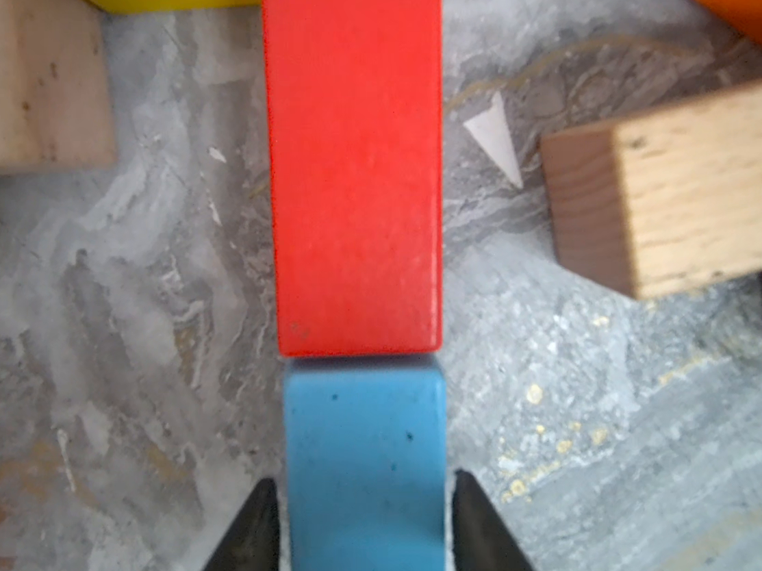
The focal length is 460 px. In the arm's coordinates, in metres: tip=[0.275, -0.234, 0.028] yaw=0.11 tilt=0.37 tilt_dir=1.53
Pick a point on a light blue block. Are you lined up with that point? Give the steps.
Light blue block: pixel (363, 424)
Where the gripper would land: (365, 493)
Offset right in the picture ~ -0.001 m
Offset up in the picture ~ 0.021 m
Picture right, in the arm's axes = (cos(yaw), sin(yaw)) = (cos(0.11), sin(0.11)) = (0.994, 0.110)
Picture up, in the arm's axes = (-sin(yaw), cos(yaw)) = (-0.110, 0.994)
Move = offset right * picture right + offset up * picture up = -0.001 * (0.994, 0.110) + 0.021 * (-0.110, 0.994) = (-0.003, 0.021) m
New position = tip + move = (0.275, -0.234) + (-0.003, 0.021) = (0.272, -0.213) m
Length of the move = sqrt((-0.003)**2 + 0.021**2) = 0.021 m
Lined up (within 0.02 m)? 0.021 >= 0.02, so no
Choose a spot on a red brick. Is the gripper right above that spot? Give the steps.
Red brick: pixel (352, 162)
Where the gripper would land: (365, 493)
Offset right in the picture ~ -0.003 m
Offset up in the picture ~ 0.063 m
Picture right, in the arm's axes = (cos(yaw), sin(yaw)) = (cos(0.11), sin(0.11)) = (0.994, 0.110)
Picture up, in the arm's axes = (-sin(yaw), cos(yaw)) = (-0.110, 0.994)
Move = offset right * picture right + offset up * picture up = -0.003 * (0.994, 0.110) + 0.063 * (-0.110, 0.994) = (-0.010, 0.062) m
New position = tip + move = (0.275, -0.234) + (-0.010, 0.062) = (0.265, -0.172) m
Length of the move = sqrt((-0.010)**2 + 0.062**2) = 0.063 m
Lined up (within 0.02 m)? 0.063 >= 0.02, so no
